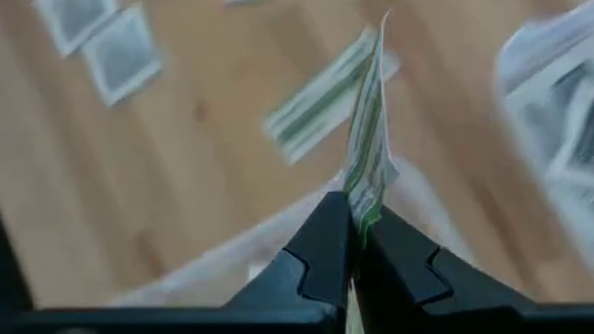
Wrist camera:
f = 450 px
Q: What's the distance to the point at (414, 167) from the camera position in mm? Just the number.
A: 257
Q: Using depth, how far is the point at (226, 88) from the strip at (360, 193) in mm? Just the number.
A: 207
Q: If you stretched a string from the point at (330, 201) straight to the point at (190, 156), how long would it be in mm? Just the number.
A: 214
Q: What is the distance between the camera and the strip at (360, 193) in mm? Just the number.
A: 100
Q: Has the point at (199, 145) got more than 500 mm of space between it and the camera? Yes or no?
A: no
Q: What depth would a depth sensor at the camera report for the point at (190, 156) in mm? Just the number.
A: 298
